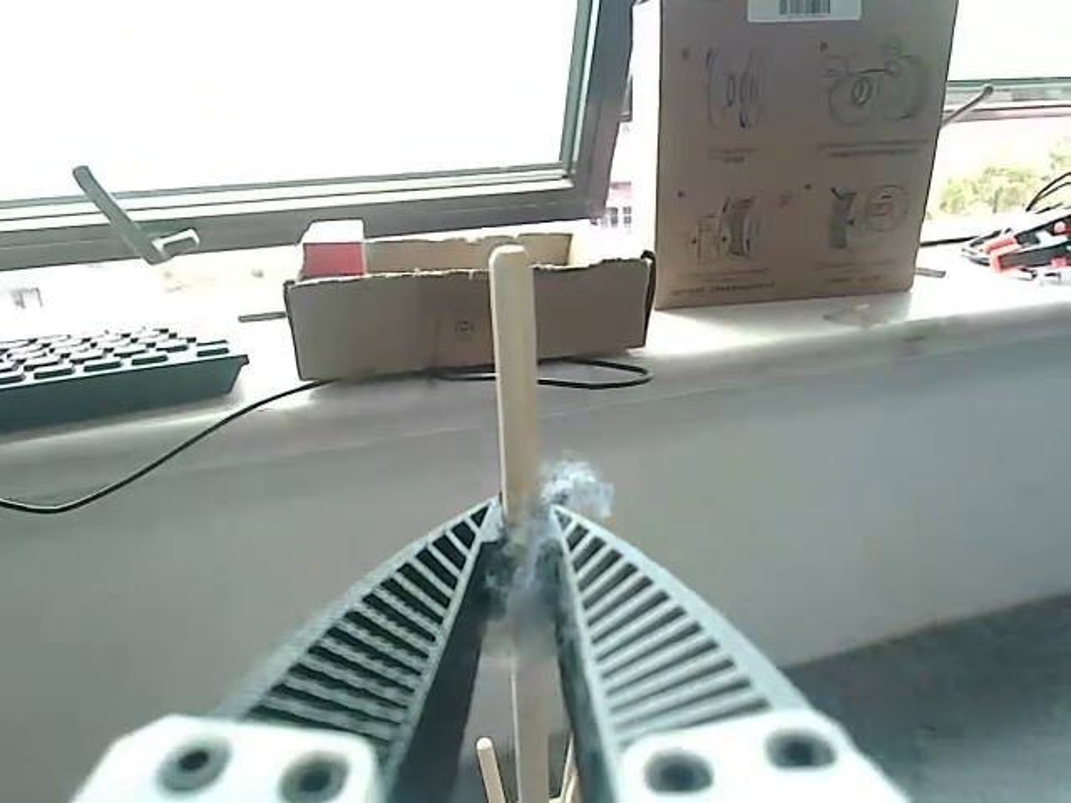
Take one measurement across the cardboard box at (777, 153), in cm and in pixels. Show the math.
Physical size: about 17.7 cm
Opposite edges: (648, 153), (932, 153)
Size in pixels = 932 - 648 = 284 px
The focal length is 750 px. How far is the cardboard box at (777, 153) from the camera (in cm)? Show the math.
Distance from the camera = focal length * physical size / size in pixels = 750 * 17.7 / 284 = 46.7 cm
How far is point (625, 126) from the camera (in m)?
0.71
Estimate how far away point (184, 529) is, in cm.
39.1
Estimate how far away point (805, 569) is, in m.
0.54
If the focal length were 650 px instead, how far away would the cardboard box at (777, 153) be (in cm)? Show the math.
Distance from the camera = focal length * physical size / size in pixels = 650 * 17.7 / 284 = 40.5 cm
